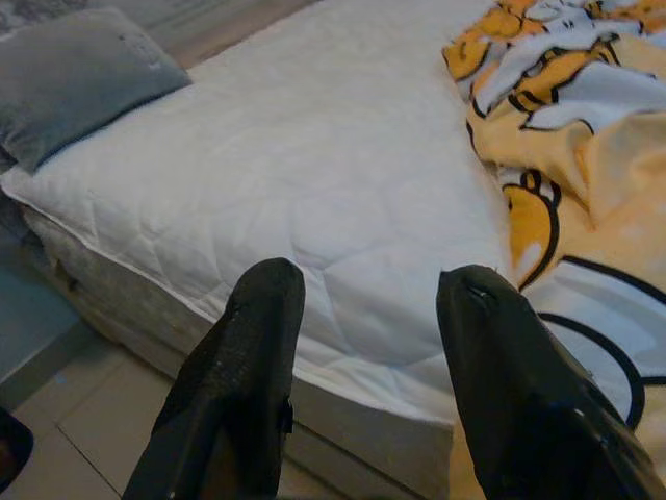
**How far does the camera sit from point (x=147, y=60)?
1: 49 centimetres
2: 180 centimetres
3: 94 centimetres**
3

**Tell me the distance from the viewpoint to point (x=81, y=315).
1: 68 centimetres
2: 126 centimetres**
2

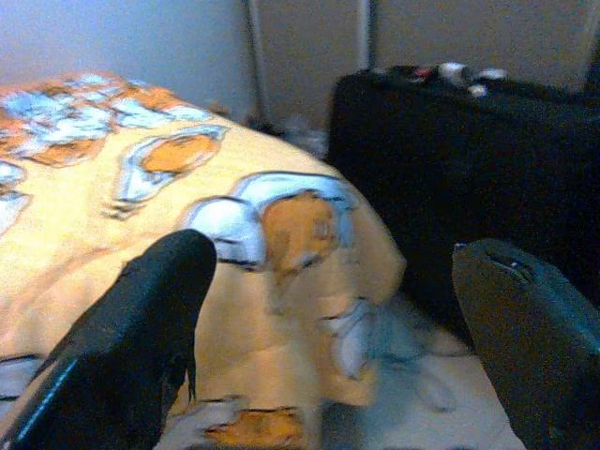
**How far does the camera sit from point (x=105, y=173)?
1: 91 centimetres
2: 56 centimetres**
2

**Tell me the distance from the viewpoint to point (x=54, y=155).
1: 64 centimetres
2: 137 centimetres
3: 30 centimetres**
1

